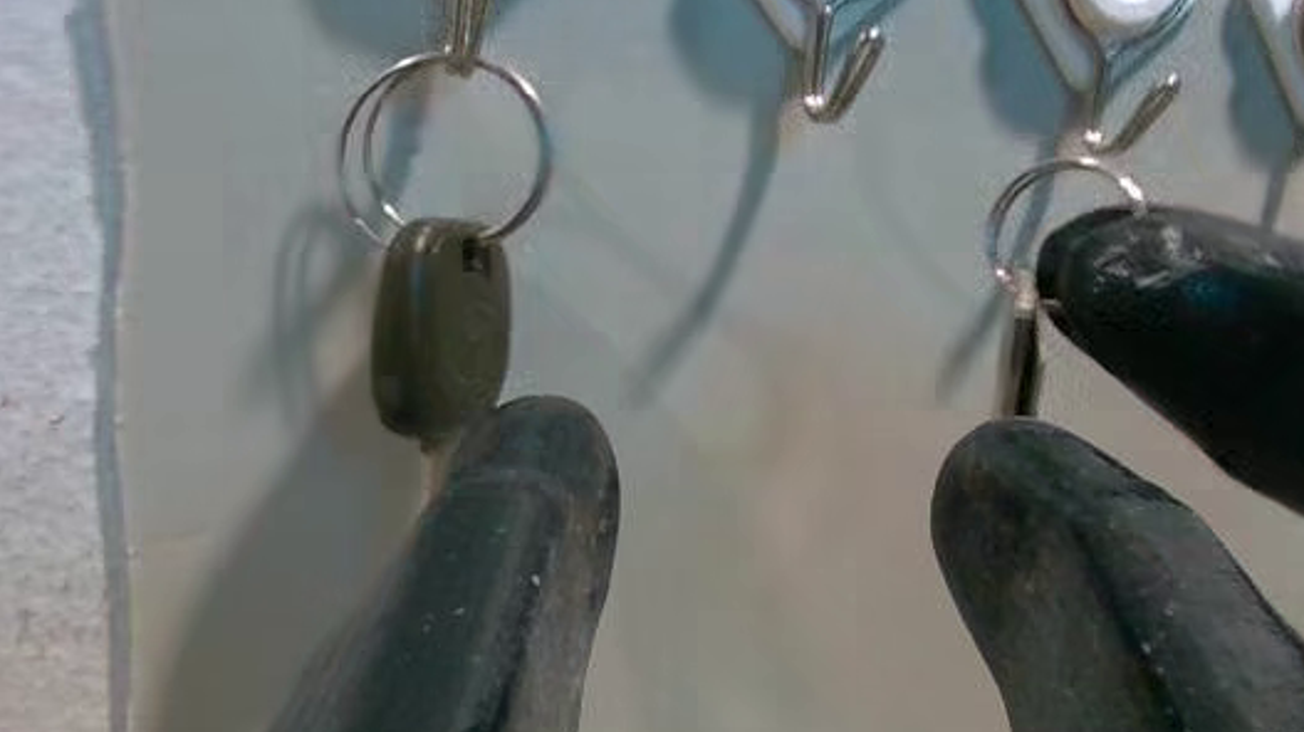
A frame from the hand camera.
Question: What's the physical length of the key at (x=441, y=315)? I need it in cm.
Answer: 3.1 centimeters.

Question: How far is the key at (x=441, y=315) from where the picture was taken? I need it in cm.
Answer: 14.0 centimeters.

